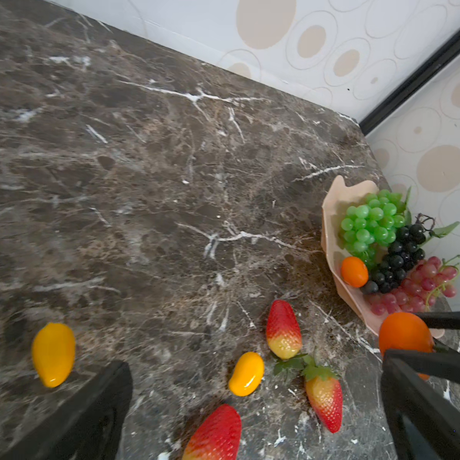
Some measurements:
Q1. After a 180-degree roll of the camera about its lens axis, is the red strawberry at 282,328 pictured to the right or left of the orange at 354,270?
(A) right
(B) left
A1. A

Q2. Suppose someone exchanges the positions of the orange at 354,270 and the red strawberry at 282,328; where would the red strawberry at 282,328 sit relative to the orange at 354,270 in the photo, right or left?
(A) left
(B) right
A2. B

Q3. Suppose someone pokes the red-and-yellow strawberry at 323,387 so it slides left in the picture; does it go toward the centre or away from the centre of the frame?
(A) away from the centre
(B) toward the centre
A3. B

